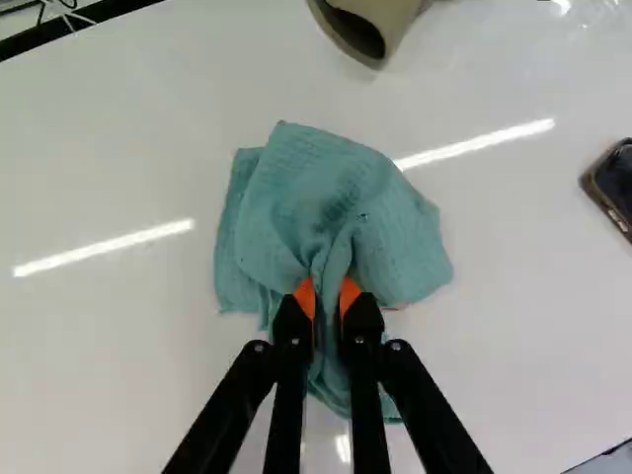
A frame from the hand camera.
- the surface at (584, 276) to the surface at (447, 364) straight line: 156 millimetres.
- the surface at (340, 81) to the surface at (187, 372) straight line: 321 millimetres.
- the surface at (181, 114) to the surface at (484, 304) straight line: 353 millimetres.
